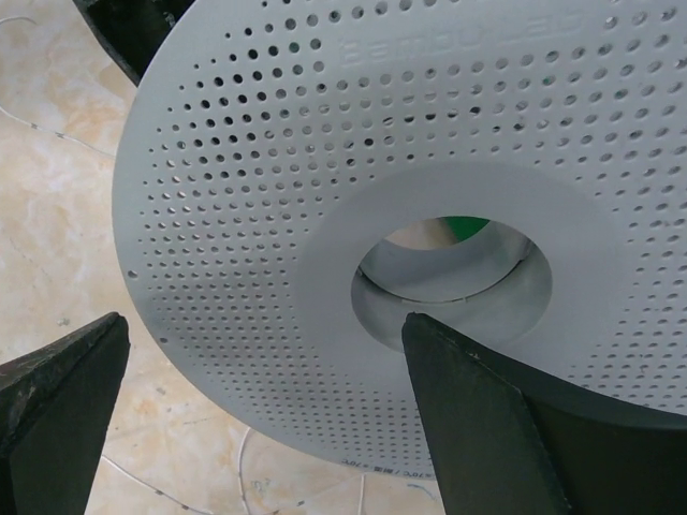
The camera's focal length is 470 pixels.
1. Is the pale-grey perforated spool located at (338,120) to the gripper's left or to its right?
right
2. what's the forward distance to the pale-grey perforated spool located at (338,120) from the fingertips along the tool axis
~1 centimetre
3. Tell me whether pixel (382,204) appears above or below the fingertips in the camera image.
above
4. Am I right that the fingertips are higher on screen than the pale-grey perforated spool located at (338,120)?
no
